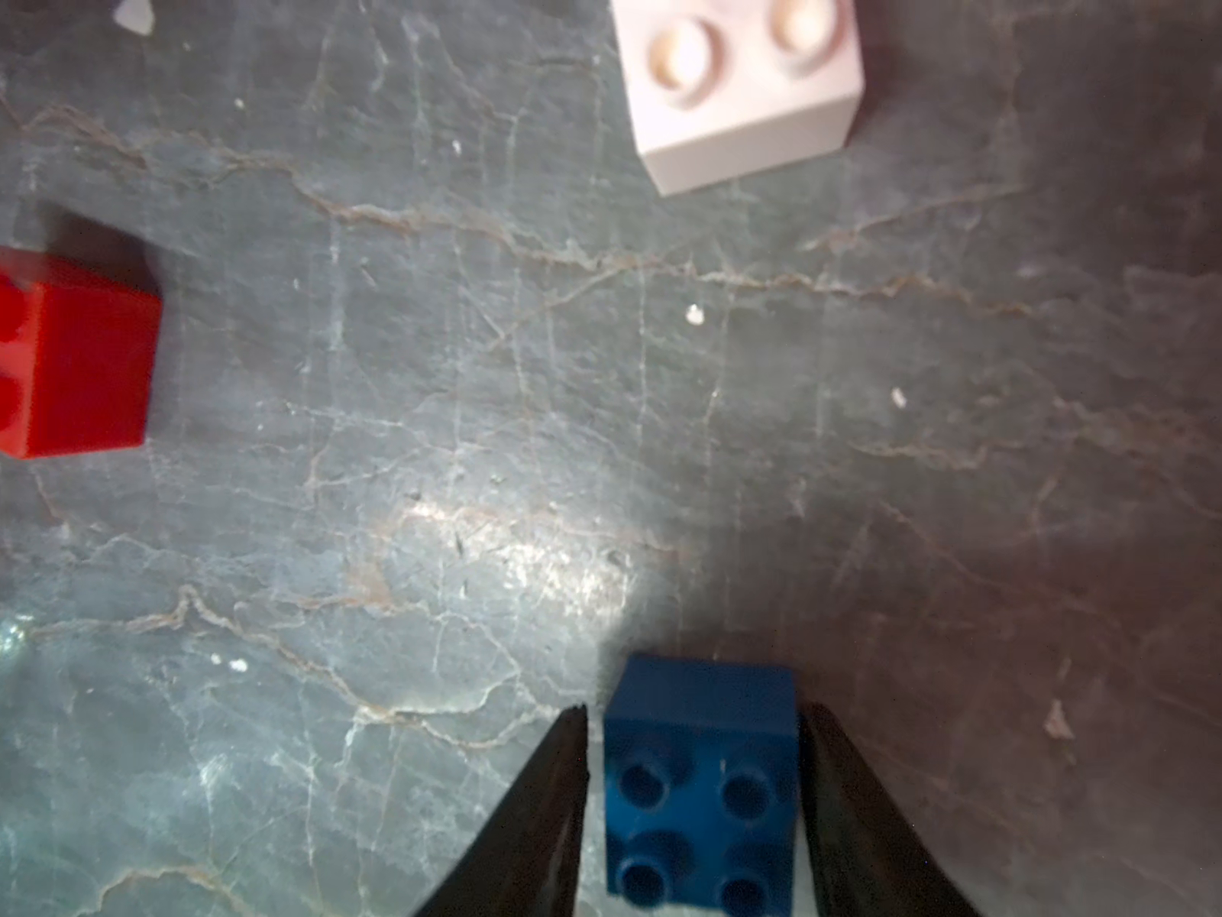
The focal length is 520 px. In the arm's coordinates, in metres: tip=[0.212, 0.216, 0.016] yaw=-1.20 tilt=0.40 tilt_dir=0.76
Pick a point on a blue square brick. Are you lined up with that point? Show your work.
Blue square brick: pixel (700, 787)
Where the gripper would land: (688, 743)
Offset right in the image ~ 0.005 m
Offset up in the image ~ 0.001 m
Image right, in the arm's axes = (cos(yaw), sin(yaw)) = (cos(-1.20), sin(-1.20)) = (0.362, -0.932)
Image up, in the arm's axes = (-sin(yaw), cos(yaw)) = (0.932, 0.362)
Move = offset right * image right + offset up * image up = 0.005 * (0.362, -0.932) + 0.001 * (0.932, 0.362) = (0.003, -0.004) m
Goal = tip + move = (0.212, 0.216) + (0.003, -0.004) = (0.215, 0.212) m
Length of the move = sqrt(0.003**2 + (-0.004)**2) = 0.005 m
Lined up (within 0.02 m)? 0.005 < 0.02, so yes
